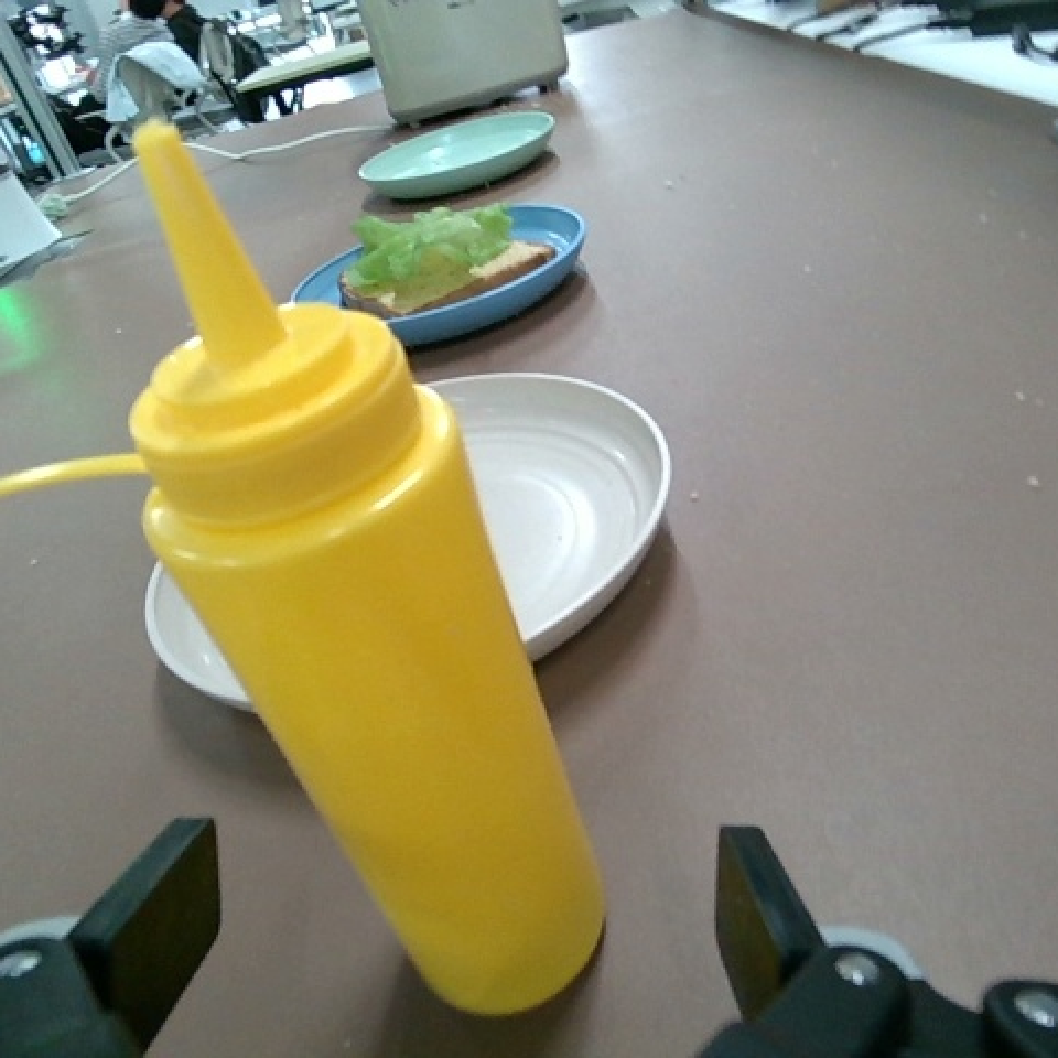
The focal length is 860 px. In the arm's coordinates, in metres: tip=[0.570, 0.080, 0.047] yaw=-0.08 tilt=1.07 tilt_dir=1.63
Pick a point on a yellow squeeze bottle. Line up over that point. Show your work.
Yellow squeeze bottle: pixel (314, 519)
Spot straight below the gripper: (475, 843)
Error right in the image ≈ 0.004 m
Error up in the image ≈ -0.010 m, after correcting for the viewing angle (in raw pixels, the point is above the landing spot)
Image right, in the arm's axes = (cos(yaw), sin(yaw)) = (cos(-0.08), sin(-0.08)) = (0.997, -0.080)
Image up, in the arm's axes = (-sin(yaw), cos(yaw)) = (0.080, 0.997)
Move = error right · image right + error up · image up = 0.004 · (0.997, -0.080) + (-0.010) · (0.080, 0.997) = (0.003, -0.010) m
New position = tip + move = (0.570, 0.080) + (0.003, -0.010) = (0.573, 0.070) m
Length of the move = √(0.003² + (-0.010)²) = 0.010 m
Lined up before moving (within 0.02 m)? 0.010 < 0.02, so yes
